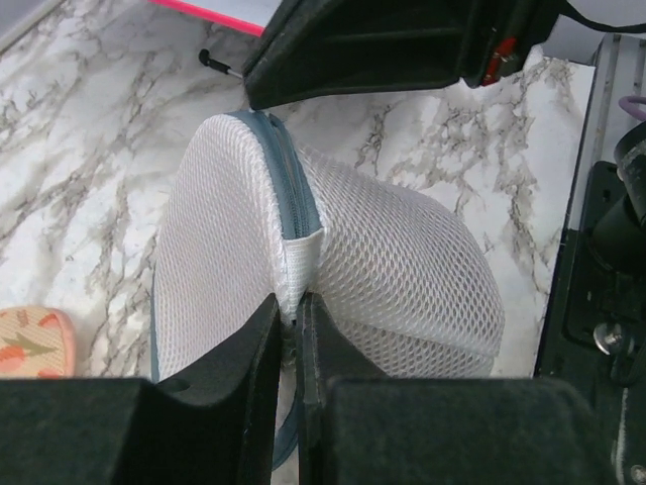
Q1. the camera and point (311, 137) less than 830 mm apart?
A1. yes

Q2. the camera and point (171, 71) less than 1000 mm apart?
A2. yes

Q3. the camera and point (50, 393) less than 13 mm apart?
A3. no

